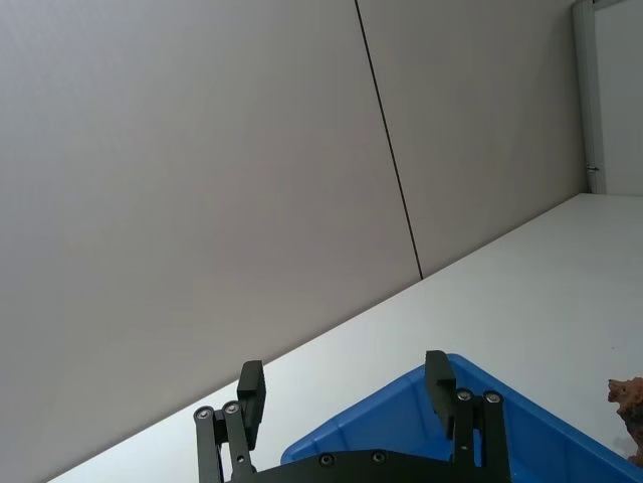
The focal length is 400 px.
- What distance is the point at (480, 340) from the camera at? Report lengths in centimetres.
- 47.6 centimetres.
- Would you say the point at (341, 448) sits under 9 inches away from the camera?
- No.
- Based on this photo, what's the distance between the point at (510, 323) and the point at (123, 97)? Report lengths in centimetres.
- 52.9 centimetres.
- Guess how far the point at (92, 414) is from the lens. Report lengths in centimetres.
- 47.0 centimetres.
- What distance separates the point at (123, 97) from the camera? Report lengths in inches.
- 17.2 inches.
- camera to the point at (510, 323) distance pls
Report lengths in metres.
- 0.490 metres.
